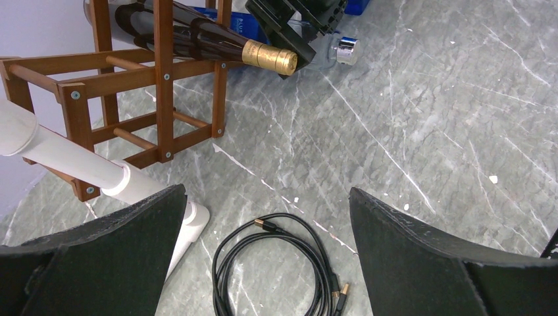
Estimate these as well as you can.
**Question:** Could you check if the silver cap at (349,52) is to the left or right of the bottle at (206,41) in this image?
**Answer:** Right

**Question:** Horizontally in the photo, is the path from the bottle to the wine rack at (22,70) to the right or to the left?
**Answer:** Left

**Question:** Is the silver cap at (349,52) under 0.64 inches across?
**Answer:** No

